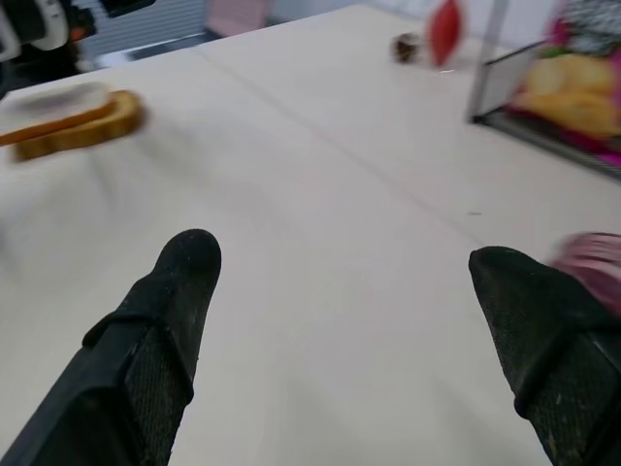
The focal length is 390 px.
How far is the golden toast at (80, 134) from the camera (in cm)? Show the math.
True span: about 13.6 cm
Edges: (35, 158), (141, 103)
Span in the image = sqrt((141 - 35)^2 + (158 - 103)^2) = 119 px
Depth = focal length * true span / span in the image = 390 * 13.6 / 119 = 44.6 cm
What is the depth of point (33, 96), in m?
0.507
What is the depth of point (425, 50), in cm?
60.5
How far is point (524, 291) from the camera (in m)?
0.079
